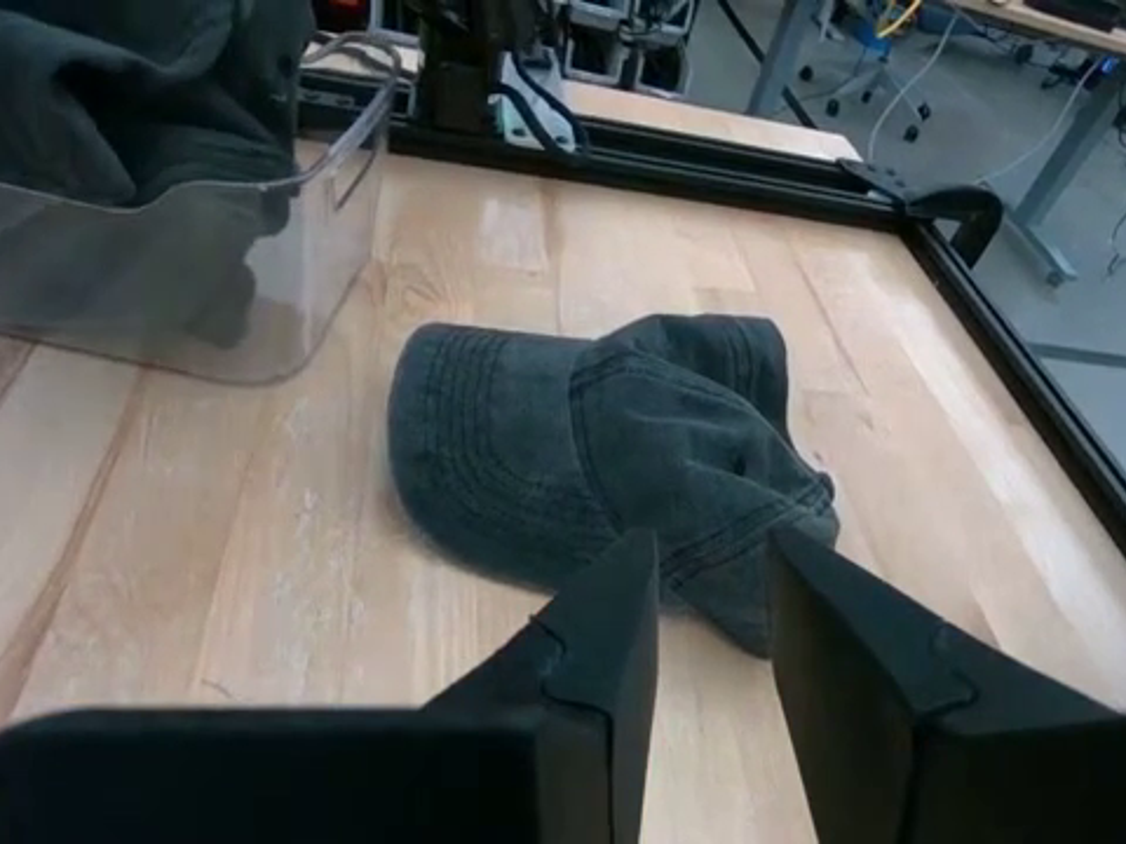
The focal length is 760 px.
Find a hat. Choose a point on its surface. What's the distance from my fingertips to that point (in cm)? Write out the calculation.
Where the fingertips would meet: at (706, 556), depth ≈ 10.9 cm
Hat: at (573, 441), depth ≈ 31.1 cm
Ahead = object depth − fingertip depth = 31.1 − 10.9 = 20.2 cm
Right of the fingertips ≈ -3.5 cm
Down from the fingertips ≈ -1.2 cm
Total distance = √(ahead² + right² + down²) = √(20.2² + (-3.5)² + (-1.2)²) = 20.5 cm
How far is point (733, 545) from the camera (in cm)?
29.1
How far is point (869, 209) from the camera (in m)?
0.607
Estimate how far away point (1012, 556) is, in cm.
38.6
